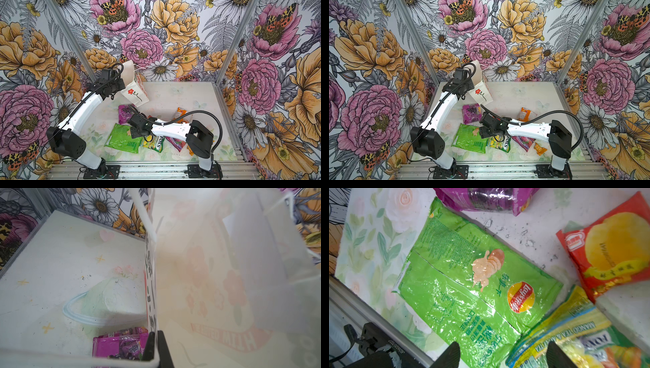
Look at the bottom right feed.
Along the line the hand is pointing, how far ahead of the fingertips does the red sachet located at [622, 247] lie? That'd be 6.0 cm.
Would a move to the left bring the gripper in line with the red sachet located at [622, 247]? No
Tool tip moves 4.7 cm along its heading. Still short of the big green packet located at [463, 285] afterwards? Yes
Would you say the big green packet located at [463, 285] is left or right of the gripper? Left, as far as I can tell.
